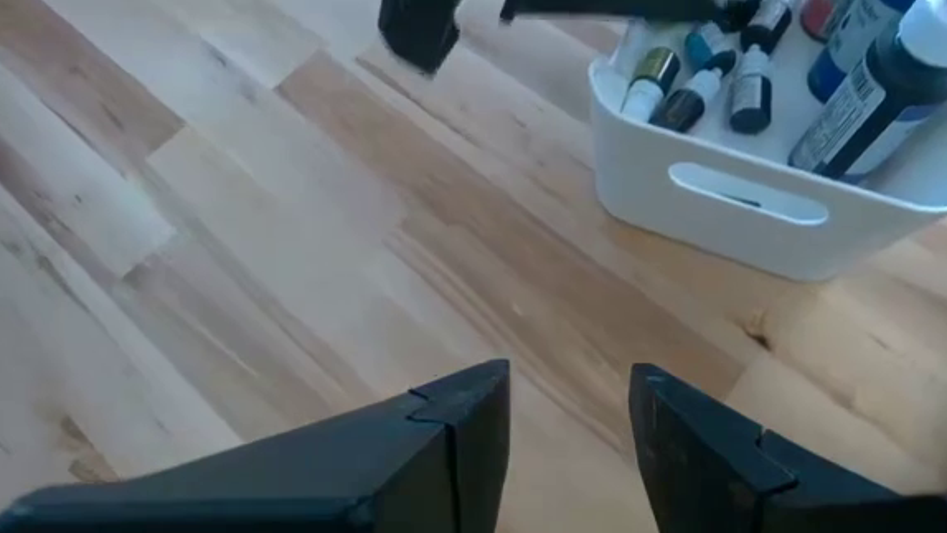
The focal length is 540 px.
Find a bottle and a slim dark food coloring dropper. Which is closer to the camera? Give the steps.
Bottle: at (914, 70), depth ~ 18.2 cm
Slim dark food coloring dropper: at (657, 70), depth ~ 26.1 cm
Depths: 18.2 < 26.1
Answer: bottle
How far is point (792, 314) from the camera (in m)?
0.242
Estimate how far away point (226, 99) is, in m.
0.299
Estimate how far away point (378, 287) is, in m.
0.254
